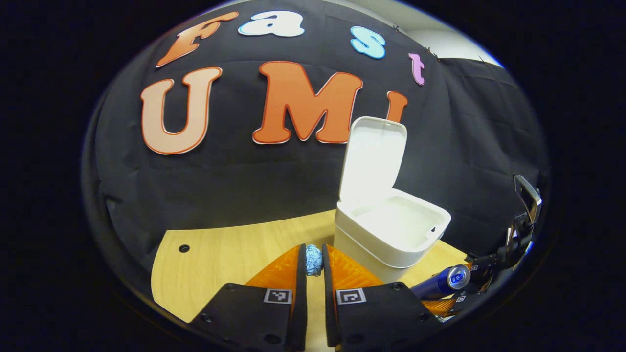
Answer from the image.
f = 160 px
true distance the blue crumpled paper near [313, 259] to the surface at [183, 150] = 487 mm
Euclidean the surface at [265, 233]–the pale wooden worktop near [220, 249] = 203 mm
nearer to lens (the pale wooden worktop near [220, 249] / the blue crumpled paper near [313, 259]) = The blue crumpled paper
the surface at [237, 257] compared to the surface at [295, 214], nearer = The surface at [237, 257]
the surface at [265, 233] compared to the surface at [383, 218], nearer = The surface at [383, 218]
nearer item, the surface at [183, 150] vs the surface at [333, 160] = The surface at [183, 150]
